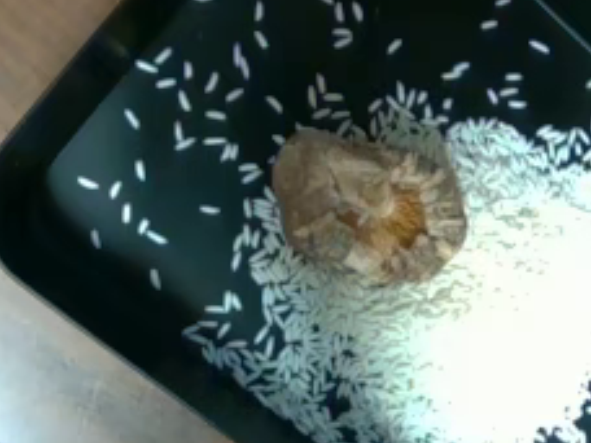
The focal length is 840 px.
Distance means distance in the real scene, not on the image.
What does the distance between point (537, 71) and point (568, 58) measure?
0.042 feet

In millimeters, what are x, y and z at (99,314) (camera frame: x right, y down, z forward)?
(-60, 28, 257)

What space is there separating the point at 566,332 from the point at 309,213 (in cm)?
10.8

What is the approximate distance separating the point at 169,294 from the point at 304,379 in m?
0.053

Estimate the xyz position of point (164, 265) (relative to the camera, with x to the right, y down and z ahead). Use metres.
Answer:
(-0.041, 0.014, 0.267)

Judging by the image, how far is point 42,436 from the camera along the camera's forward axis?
0.264 m

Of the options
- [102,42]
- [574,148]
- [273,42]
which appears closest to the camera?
[102,42]

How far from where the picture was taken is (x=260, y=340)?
10.81 inches

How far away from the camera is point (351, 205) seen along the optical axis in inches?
10.24

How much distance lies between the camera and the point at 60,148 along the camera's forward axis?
10.14 inches

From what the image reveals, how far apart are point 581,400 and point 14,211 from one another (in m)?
0.205

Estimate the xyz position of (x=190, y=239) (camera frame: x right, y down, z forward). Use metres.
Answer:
(-0.033, 0.006, 0.268)

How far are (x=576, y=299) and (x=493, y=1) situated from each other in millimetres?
109

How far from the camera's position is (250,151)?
27.1 cm

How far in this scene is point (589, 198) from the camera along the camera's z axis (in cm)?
29.9

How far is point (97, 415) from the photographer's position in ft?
0.877

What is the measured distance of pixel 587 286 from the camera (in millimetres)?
301

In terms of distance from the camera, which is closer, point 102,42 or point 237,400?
point 102,42

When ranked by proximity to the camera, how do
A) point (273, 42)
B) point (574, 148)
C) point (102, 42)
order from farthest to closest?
point (574, 148) > point (273, 42) > point (102, 42)

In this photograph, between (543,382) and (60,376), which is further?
(543,382)

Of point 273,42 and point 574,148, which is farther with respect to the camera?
point 574,148

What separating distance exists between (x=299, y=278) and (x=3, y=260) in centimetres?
9.2

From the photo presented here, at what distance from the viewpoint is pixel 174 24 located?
264 mm
